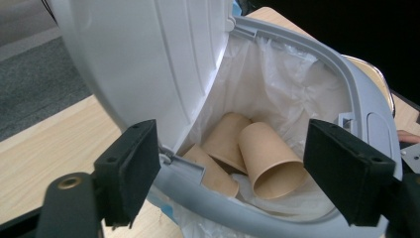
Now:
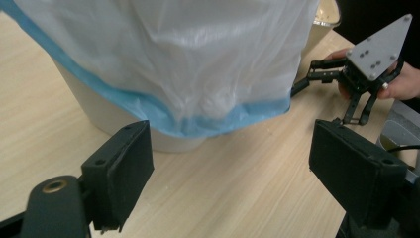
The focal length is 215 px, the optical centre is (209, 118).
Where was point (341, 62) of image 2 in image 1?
hidden
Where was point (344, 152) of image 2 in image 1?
on the gripper
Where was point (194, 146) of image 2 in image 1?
hidden
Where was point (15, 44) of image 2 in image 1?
[104, 127]
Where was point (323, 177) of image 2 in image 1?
on the gripper
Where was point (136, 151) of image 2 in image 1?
on the gripper
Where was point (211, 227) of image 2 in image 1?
out of view
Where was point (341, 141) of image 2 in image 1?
on the gripper
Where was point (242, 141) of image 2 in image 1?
hidden
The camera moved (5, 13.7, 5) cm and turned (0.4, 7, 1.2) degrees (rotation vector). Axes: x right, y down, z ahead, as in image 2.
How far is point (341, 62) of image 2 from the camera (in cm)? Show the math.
Same point in image 1: hidden, so can't triangulate
Depth ≈ 35.0 cm
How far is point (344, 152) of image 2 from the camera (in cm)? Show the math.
Same point in image 1: it moves with the camera, so can't triangulate
Depth ≈ 7.7 cm
